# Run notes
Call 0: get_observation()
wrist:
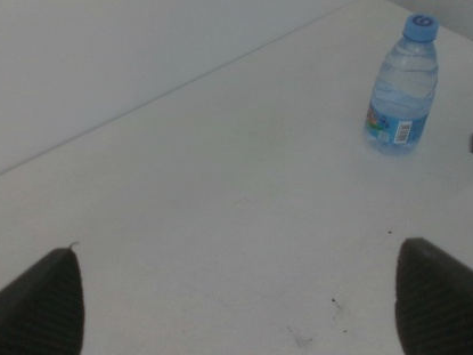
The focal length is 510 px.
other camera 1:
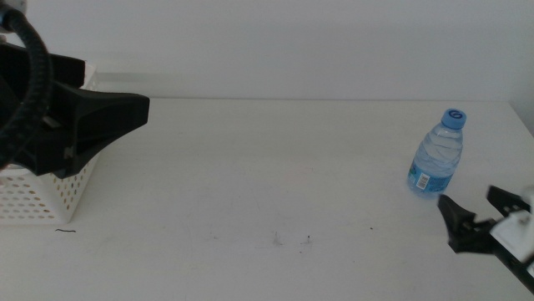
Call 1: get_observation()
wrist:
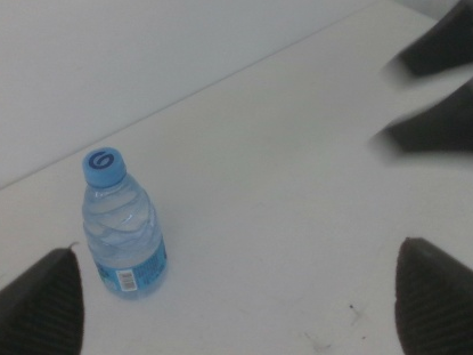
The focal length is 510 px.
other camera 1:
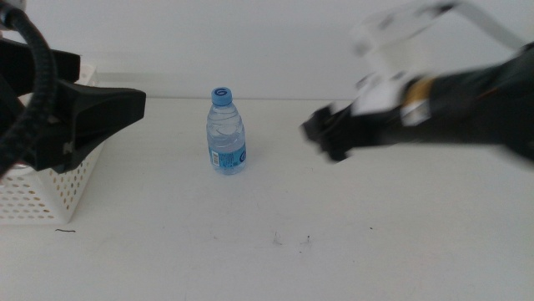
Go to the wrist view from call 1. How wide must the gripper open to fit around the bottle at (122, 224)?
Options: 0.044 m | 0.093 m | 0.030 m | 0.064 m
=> 0.064 m
